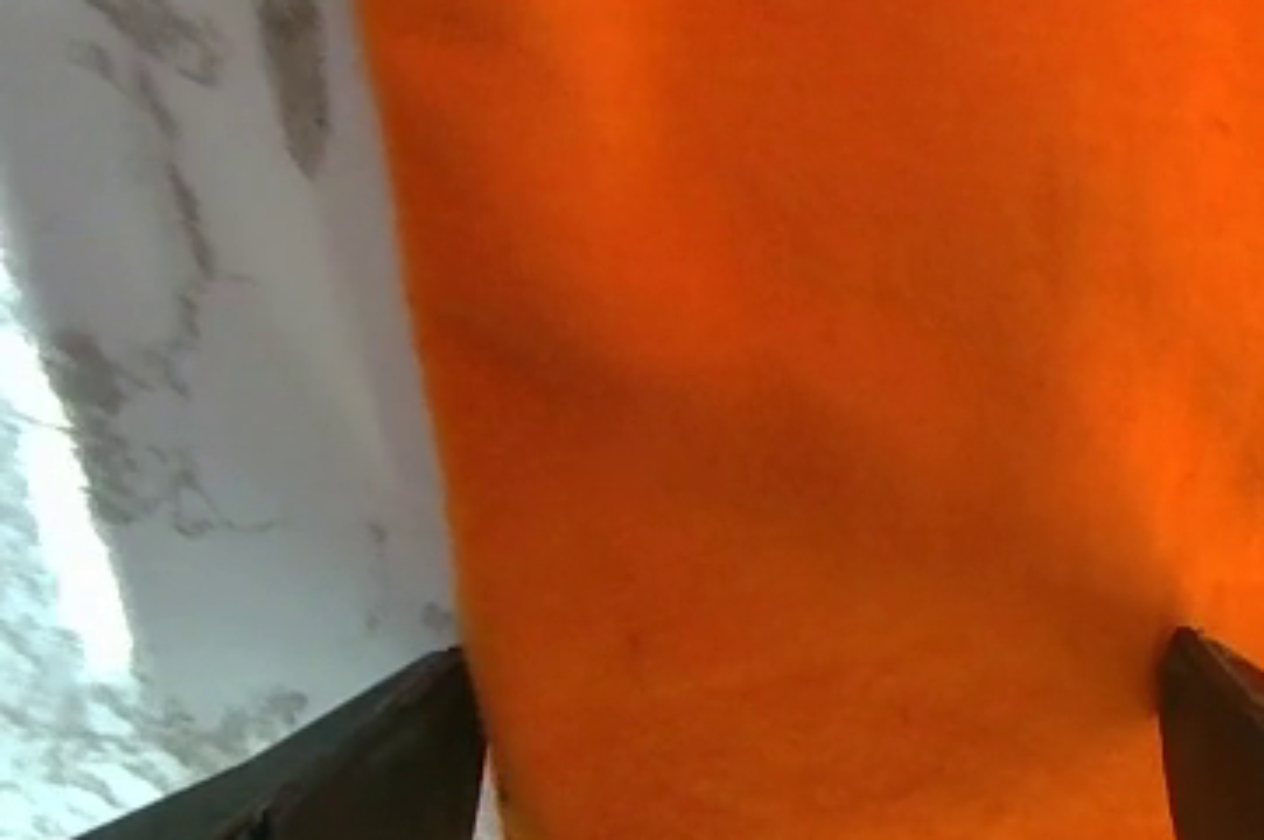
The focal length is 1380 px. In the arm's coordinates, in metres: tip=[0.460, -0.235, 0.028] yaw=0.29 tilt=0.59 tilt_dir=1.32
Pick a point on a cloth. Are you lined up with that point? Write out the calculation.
Cloth: pixel (1024, 362)
Spot straight below the gripper: (816, 678)
Offset right in the picture: about 0.017 m
Offset up in the picture: about 0.037 m
Picture right, in the arm's axes = (cos(yaw), sin(yaw)) = (cos(0.29), sin(0.29)) = (0.958, 0.286)
Picture up, in the arm's axes = (-sin(yaw), cos(yaw)) = (-0.286, 0.958)
Move = offset right * picture right + offset up * picture up = 0.017 * (0.958, 0.286) + 0.037 * (-0.286, 0.958) = (0.006, 0.040) m
Goal = tip + move = (0.460, -0.235) + (0.006, 0.040) = (0.466, -0.195) m
Distance to move = sqrt(0.006^2 + 0.040^2) = 0.040 m
Lined up (within 0.02 m)? 0.040 >= 0.02, so no
